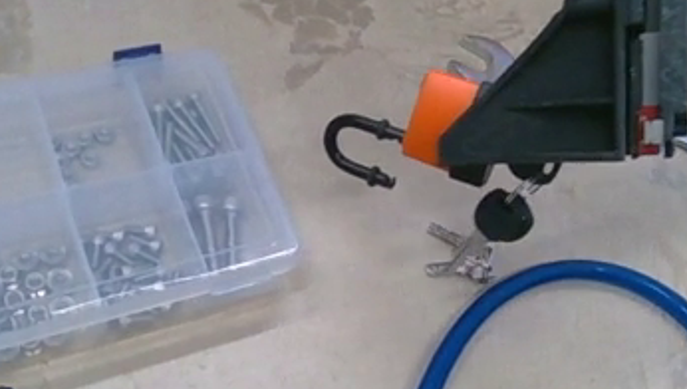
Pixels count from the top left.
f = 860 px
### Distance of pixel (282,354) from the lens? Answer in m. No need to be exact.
0.43 m.

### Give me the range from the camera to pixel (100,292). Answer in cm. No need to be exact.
37 cm.

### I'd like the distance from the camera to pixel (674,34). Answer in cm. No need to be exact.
33 cm.

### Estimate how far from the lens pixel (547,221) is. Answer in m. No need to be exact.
0.52 m.

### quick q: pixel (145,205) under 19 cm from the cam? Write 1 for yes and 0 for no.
0

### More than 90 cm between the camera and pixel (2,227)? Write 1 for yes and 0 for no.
0

